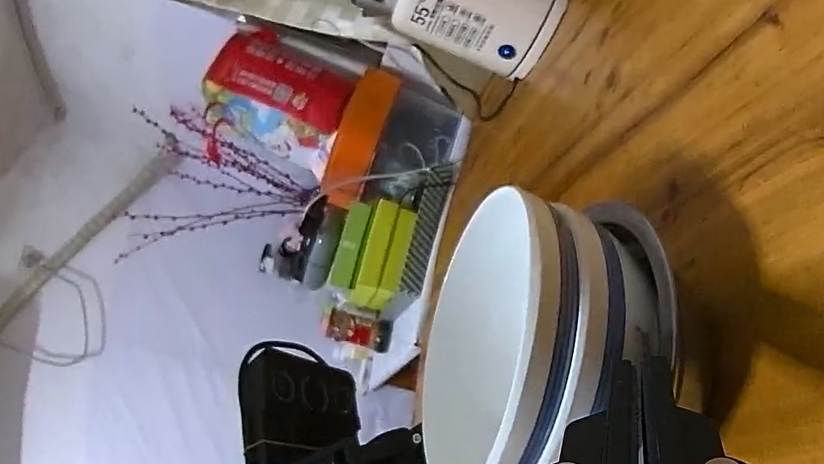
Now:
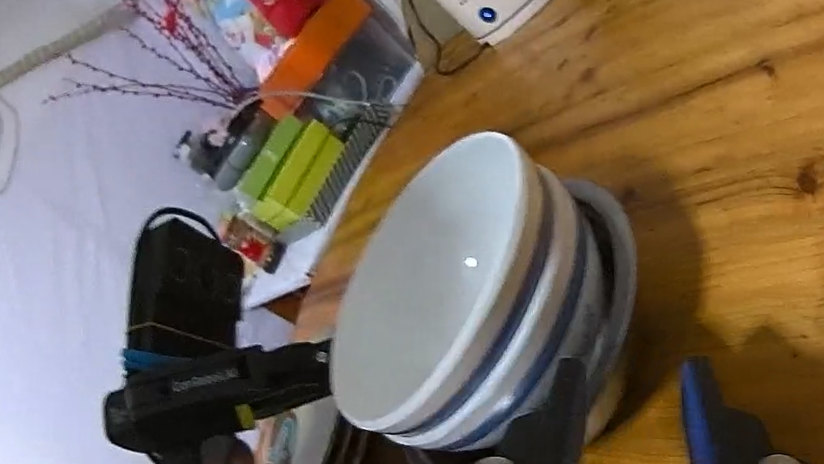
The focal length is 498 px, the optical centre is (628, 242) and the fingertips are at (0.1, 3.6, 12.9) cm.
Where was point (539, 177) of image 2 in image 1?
[555, 219]
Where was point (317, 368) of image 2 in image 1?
[416, 449]
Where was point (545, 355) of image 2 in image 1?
[604, 383]
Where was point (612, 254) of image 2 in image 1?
[650, 267]
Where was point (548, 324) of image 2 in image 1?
[597, 356]
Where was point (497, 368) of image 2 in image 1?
[559, 410]
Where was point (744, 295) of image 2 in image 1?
[804, 264]
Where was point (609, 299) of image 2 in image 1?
[657, 312]
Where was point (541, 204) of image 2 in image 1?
[559, 247]
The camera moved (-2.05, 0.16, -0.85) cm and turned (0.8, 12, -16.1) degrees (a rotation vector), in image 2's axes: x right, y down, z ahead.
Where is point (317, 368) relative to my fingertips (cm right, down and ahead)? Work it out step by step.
In image 1: (416, 449)
Lens distortion: too large to triangulate
Depth by eye ≈ 18.5 cm
Right of the camera ≈ -13.8 cm
Down from the camera ≈ 5.6 cm
From the fingertips = (right, down, depth) - fingertips = (-13.8, 5.6, 18.5) - (0.1, 3.6, 12.9) = (-13.9, 2.0, 5.6) cm
Would closing now pinch that exact spot? no
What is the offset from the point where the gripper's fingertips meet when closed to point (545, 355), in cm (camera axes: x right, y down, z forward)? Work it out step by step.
In image 1: (604, 383)
Lens distortion: small
With the camera's turn undone = (604, 383) rotated by (-0.8, -12, 16.1) degrees = (456, 369)
Disparity in x = 456 - 545 = -89 px
Pixels from centre = 456 - 628 = -172 px
Depth = (focal length · move right - pixels from centre · move ahead) / disparity = (498 · (-2.05) - (-172) · (-0.85)) / (-89) = (-1020.9 - 146.2) / (-89) = -1167.1 / (-89) = 13.1 cm
Right of the camera = (x - centre x) · depth / focal length = (545 - 628) · 13.1 / 498 = -2.2 cm
Down from the camera = (y - centre y) · depth / focal length = (355 - 242) · 13.1 / 498 = 3.0 cm
From the fingertips = (right, down, depth) - fingertips = (-2.2, 3.0, 13.1) - (0.1, 3.6, 12.9) = (-2.3, -0.6, 0.2) cm
Would closing now pinch that exact spot? maybe
